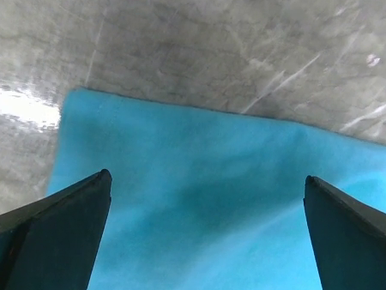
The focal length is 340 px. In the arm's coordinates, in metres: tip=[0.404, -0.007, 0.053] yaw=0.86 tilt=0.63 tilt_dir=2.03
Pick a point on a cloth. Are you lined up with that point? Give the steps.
Cloth: at (230, 234)
Spot straight below the gripper: (192, 156)
Gap right in the image ≈ 0.022 m
Gap up in the image ≈ -0.051 m
Image right, in the arm's axes = (cos(yaw), sin(yaw)) = (cos(0.86), sin(0.86)) = (0.652, 0.758)
Image up, in the arm's axes = (-sin(yaw), cos(yaw)) = (-0.758, 0.652)
Move = gap right · image right + gap up · image up = 0.022 · (0.652, 0.758) + (-0.051) · (-0.758, 0.652) = (0.053, -0.017) m
New position = tip + move = (0.404, -0.007) + (0.053, -0.017) = (0.457, -0.024) m
Distance to move = √(0.053² + (-0.017)²) = 0.056 m
Lined up (within 0.02 m)? 0.056 ≥ 0.02, so no
